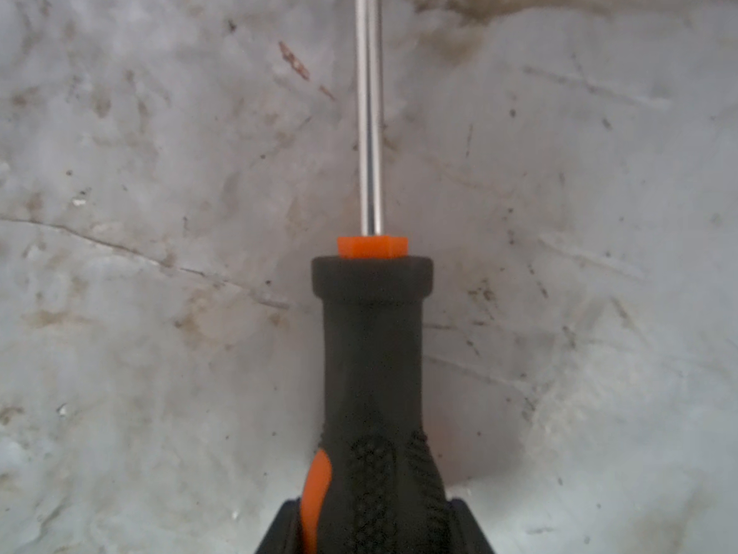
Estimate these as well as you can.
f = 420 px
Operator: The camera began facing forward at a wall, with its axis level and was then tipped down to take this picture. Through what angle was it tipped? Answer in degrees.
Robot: around 79°
